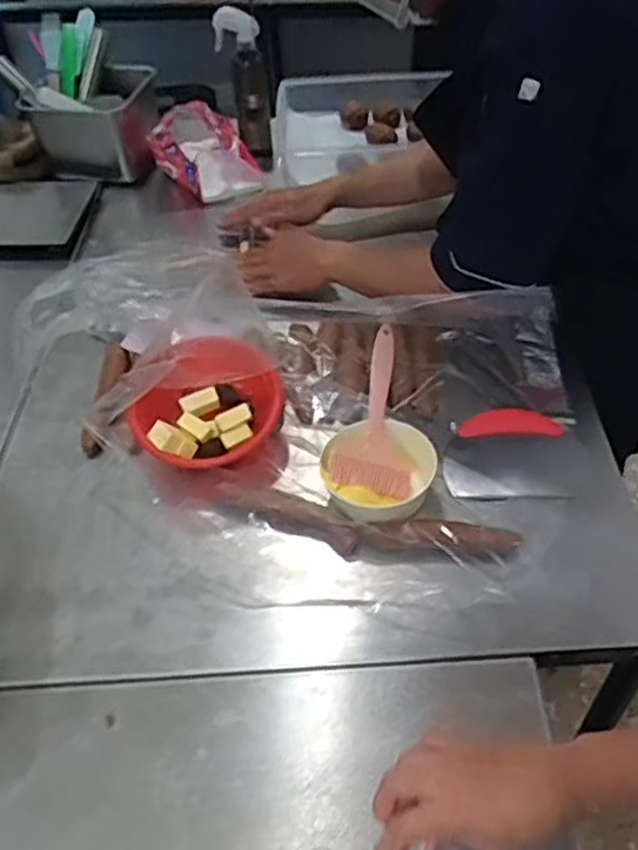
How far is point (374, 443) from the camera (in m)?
0.754
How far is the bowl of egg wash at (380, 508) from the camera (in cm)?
73.8
